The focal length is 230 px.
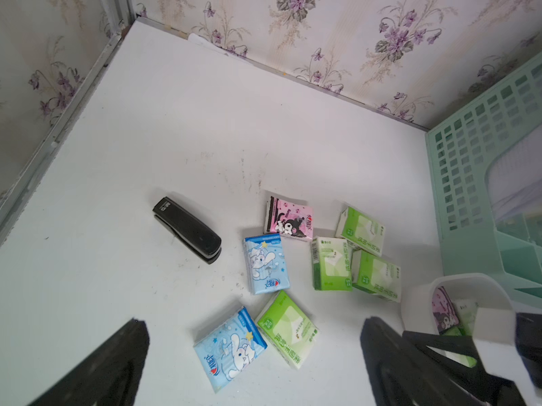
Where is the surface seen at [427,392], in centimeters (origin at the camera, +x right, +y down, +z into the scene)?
(4.2, 4.8, 6.5)

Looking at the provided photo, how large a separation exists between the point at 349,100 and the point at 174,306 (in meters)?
0.559

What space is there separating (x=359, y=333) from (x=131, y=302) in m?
0.324

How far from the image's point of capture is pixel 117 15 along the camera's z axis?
0.438m

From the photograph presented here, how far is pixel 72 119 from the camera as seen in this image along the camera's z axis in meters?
0.370

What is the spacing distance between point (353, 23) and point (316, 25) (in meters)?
0.070

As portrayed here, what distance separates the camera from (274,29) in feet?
1.521

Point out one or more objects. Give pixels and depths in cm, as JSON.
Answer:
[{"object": "black stapler", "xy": [188, 230], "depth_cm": 28.8}, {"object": "pink pack", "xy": [288, 219], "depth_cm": 35.2}]

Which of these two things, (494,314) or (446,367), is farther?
(446,367)

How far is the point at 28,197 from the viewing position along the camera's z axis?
11.21 inches

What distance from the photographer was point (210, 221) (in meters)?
0.343

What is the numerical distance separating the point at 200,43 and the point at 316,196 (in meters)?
0.393

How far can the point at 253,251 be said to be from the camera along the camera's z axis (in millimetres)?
321

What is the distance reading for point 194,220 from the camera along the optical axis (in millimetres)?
294

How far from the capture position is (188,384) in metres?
0.268

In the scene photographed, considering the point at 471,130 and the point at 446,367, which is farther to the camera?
the point at 471,130

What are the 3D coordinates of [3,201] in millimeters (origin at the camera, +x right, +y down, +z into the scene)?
(-385, -2, 302)
